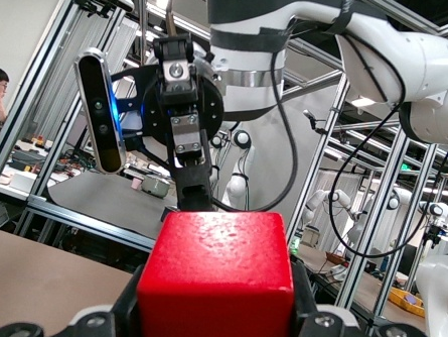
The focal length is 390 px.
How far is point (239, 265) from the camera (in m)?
0.142
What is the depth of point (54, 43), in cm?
109.7
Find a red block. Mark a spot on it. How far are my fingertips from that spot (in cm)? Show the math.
Where the fingertips would meet: pixel (220, 285), depth ≈ 16.4 cm
Red block: pixel (215, 285), depth ≈ 13.3 cm
Forward = object depth - fingertip depth = 13.3 - 16.4 = -3.1 cm
Right of the fingertips ≈ 0.0 cm
Down from the fingertips ≈ -1.2 cm
Straight-line distance = √(forward² + right² + down²) = √((-3.1)² + 0.0² + (-1.2)²) = 3.3 cm
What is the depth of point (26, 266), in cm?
92.4
